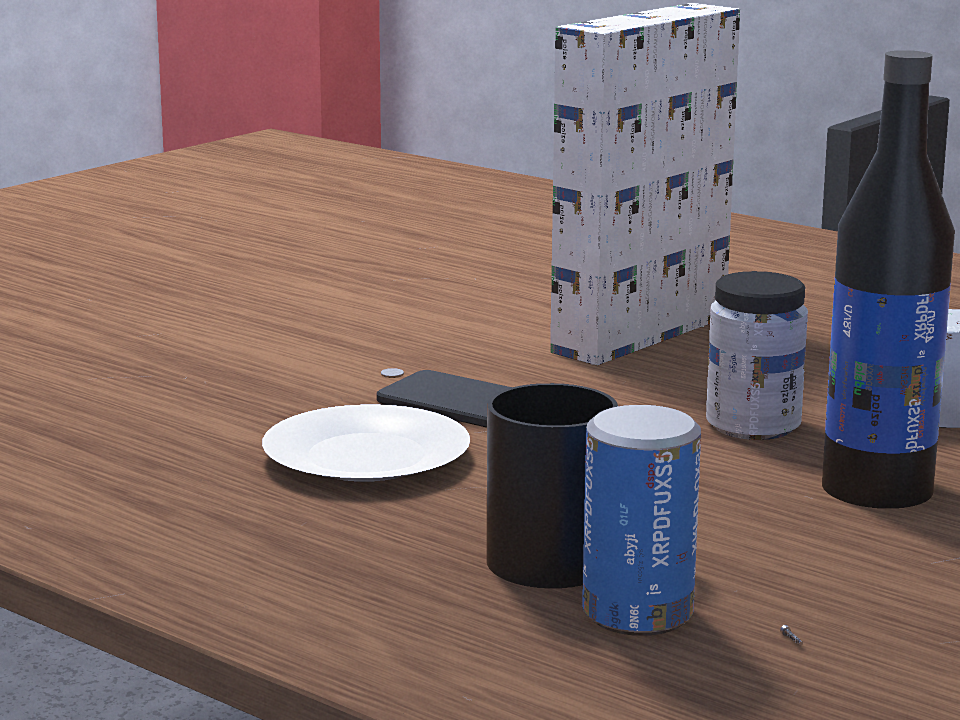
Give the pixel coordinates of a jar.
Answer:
[756, 355]

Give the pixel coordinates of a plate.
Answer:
[366, 442]

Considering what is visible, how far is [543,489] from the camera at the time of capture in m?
1.187

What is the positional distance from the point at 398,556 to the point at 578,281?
42.3 cm

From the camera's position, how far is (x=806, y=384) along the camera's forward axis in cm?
157.3

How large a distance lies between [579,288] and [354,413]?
24.4 cm

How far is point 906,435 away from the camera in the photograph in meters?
1.314

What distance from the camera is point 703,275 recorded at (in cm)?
170.0

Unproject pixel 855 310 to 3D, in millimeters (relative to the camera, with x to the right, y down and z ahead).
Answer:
(248, -33, 1299)

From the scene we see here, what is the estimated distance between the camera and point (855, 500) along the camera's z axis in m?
1.335

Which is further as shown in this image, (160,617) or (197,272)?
(197,272)

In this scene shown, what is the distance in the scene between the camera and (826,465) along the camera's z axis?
53.30 inches

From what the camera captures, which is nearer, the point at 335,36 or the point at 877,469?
the point at 877,469

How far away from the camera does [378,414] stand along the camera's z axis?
1.468m

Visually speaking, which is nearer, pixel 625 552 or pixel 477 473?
pixel 625 552

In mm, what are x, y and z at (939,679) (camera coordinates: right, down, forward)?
(256, 178, 1096)

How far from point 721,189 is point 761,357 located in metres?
0.303

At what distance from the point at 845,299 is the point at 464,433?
294mm

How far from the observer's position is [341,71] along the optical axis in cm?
371.4
